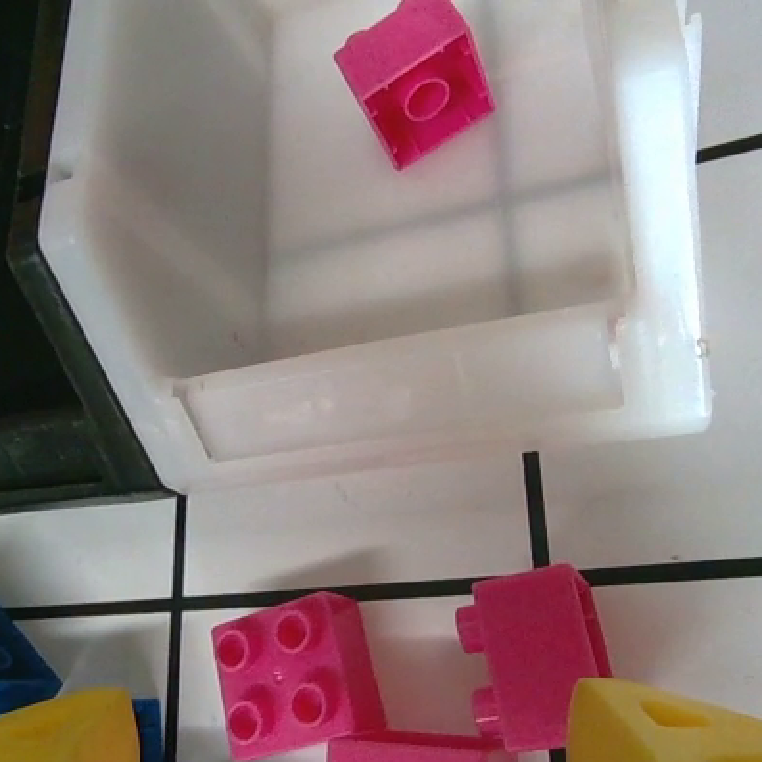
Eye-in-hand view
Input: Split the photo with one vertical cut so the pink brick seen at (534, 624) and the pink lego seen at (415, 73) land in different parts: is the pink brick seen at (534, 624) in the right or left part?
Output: right
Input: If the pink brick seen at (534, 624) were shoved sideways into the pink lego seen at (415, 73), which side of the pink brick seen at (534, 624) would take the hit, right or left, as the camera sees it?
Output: left
